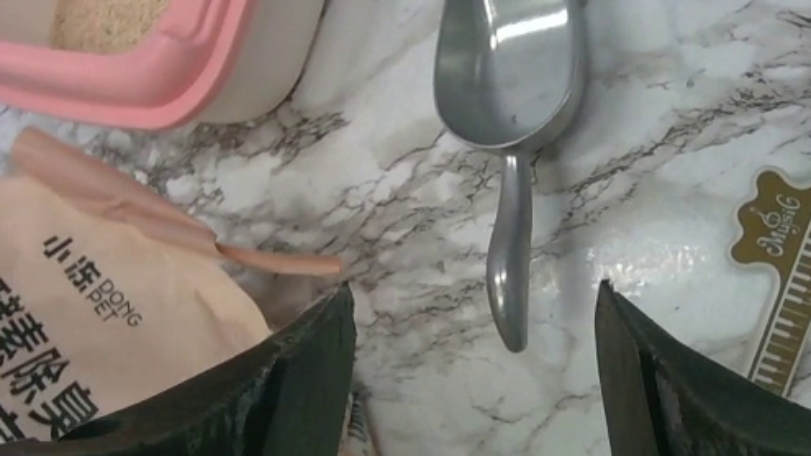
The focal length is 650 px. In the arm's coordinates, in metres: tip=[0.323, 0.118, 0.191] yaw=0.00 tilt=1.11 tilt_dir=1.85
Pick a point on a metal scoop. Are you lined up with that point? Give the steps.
Metal scoop: pixel (508, 59)
Where the gripper would land, going straight down: (673, 318)
Offset right in the picture ~ -0.080 m
Offset up in the picture ~ 0.143 m
Picture right, in the arm's axes = (cos(yaw), sin(yaw)) = (cos(0.00), sin(0.00)) = (1.000, 0.000)
Picture up, in the arm's axes = (-sin(yaw), cos(yaw)) = (0.000, 1.000)
Move = offset right * picture right + offset up * picture up = -0.080 * (1.000, 0.000) + 0.143 * (0.000, 1.000) = (-0.080, 0.143) m
Goal = tip + move = (0.323, 0.118) + (-0.080, 0.143) = (0.243, 0.261) m
Distance to move = sqrt((-0.080)**2 + 0.143**2) = 0.164 m
Lined up (within 0.02 m)? 0.164 >= 0.02, so no
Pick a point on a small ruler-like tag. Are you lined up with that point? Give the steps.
Small ruler-like tag: pixel (793, 227)
Where the gripper would land, going straight down: (673, 318)
Offset right in the picture ~ 0.056 m
Offset up in the picture ~ 0.037 m
Picture right, in the arm's axes = (cos(yaw), sin(yaw)) = (cos(0.00), sin(0.00)) = (1.000, 0.000)
Picture up, in the arm's axes = (-sin(yaw), cos(yaw)) = (0.000, 1.000)
Move = offset right * picture right + offset up * picture up = 0.056 * (1.000, 0.000) + 0.037 * (0.000, 1.000) = (0.056, 0.037) m
Goal = tip + move = (0.323, 0.118) + (0.056, 0.037) = (0.379, 0.155) m
Distance to move = sqrt(0.056**2 + 0.037**2) = 0.067 m
Lined up (within 0.02 m)? 0.067 >= 0.02, so no
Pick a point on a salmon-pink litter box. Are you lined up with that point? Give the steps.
Salmon-pink litter box: pixel (222, 56)
Where the gripper would land, going straight down: (673, 318)
Offset right in the picture ~ -0.214 m
Offset up in the picture ~ 0.145 m
Picture right, in the arm's axes = (cos(yaw), sin(yaw)) = (cos(0.00), sin(0.00)) = (1.000, 0.000)
Picture up, in the arm's axes = (-sin(yaw), cos(yaw)) = (0.000, 1.000)
Move = offset right * picture right + offset up * picture up = -0.214 * (1.000, 0.000) + 0.145 * (0.000, 1.000) = (-0.214, 0.145) m
Goal = tip + move = (0.323, 0.118) + (-0.214, 0.145) = (0.109, 0.263) m
Distance to move = sqrt((-0.214)**2 + 0.145**2) = 0.258 m
Lined up (within 0.02 m)? 0.258 >= 0.02, so no
